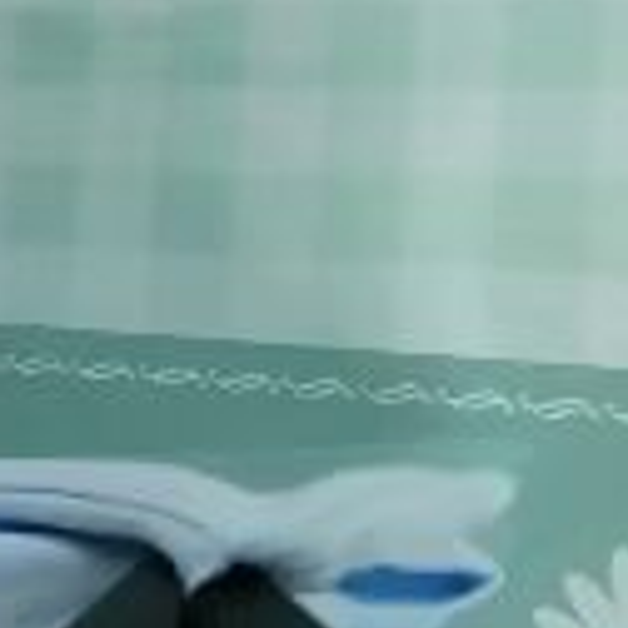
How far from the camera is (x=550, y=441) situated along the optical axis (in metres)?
0.515

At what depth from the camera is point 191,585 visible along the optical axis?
172mm

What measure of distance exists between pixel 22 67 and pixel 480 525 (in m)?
0.319

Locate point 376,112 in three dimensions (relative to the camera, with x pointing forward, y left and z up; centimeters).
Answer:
(55.0, -2.9, 9.5)

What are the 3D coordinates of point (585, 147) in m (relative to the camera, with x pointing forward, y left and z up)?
(0.536, -0.121, 0.075)

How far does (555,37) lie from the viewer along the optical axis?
21.45 inches

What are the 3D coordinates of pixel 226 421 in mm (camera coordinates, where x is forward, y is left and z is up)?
(542, 41, -51)

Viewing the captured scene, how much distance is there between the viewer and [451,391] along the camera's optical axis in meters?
0.528

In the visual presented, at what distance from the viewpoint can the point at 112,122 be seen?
1.858 feet

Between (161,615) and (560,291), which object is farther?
(560,291)

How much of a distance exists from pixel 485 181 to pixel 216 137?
0.130 metres

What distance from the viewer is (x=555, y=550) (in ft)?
1.647

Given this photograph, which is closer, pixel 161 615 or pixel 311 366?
pixel 161 615

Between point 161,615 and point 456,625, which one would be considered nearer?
point 161,615

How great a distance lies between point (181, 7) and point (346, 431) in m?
0.225

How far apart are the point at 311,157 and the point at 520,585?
21.8 cm

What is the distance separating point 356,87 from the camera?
553 millimetres

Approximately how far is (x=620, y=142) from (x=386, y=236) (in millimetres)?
111

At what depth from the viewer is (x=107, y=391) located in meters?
0.552

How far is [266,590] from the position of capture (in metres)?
0.167

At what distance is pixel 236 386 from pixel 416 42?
0.183 m
